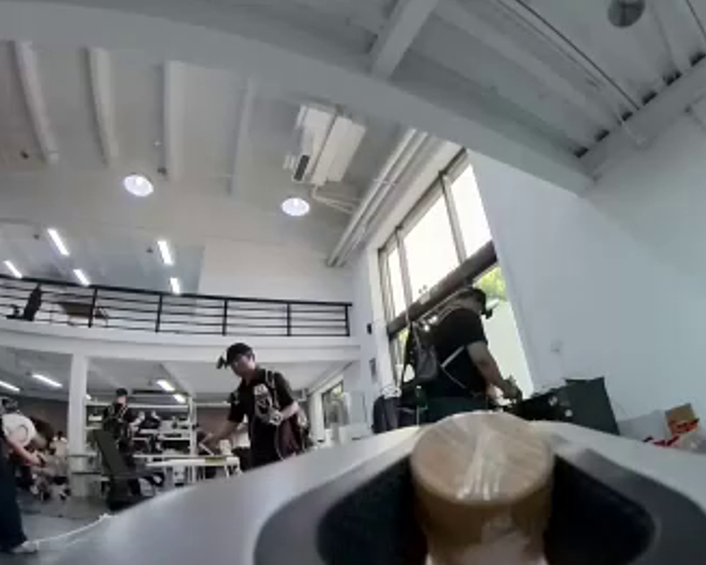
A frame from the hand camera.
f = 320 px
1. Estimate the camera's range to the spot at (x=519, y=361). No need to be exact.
About 356 centimetres.
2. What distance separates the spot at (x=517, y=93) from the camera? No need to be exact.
About 177 centimetres.
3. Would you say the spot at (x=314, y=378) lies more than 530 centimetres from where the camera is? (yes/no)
Yes.
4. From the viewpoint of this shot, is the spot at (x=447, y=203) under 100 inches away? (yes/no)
No.
